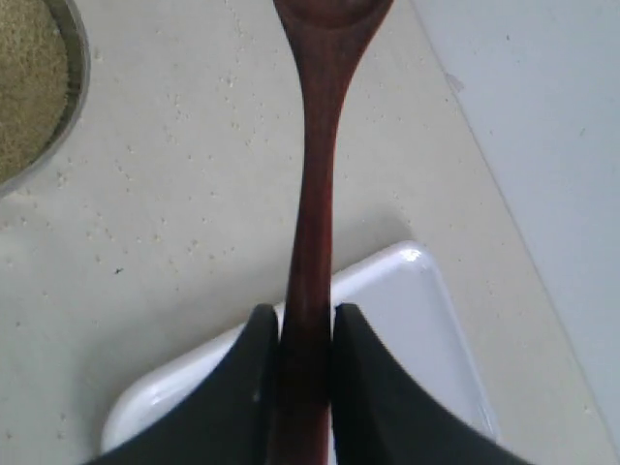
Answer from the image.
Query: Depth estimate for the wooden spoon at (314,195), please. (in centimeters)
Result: 11.0 centimeters
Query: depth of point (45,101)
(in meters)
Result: 0.205 meters
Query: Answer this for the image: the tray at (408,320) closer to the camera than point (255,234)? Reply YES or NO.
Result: NO
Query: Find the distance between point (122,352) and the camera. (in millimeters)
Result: 245 millimeters
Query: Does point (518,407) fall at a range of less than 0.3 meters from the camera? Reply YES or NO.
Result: NO
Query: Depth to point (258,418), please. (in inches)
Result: 2.8 inches
